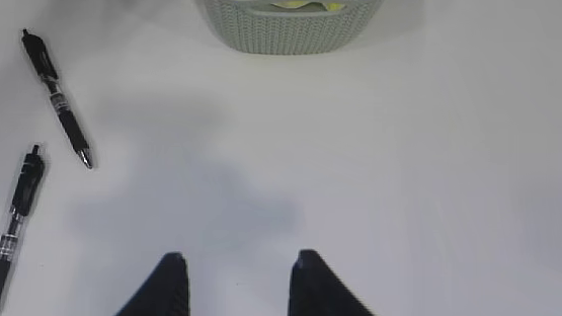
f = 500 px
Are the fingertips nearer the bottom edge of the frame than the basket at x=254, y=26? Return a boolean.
True.
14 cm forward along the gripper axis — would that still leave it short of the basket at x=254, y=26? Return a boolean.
True
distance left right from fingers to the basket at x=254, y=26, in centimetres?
2.0 cm to the right, roughly.
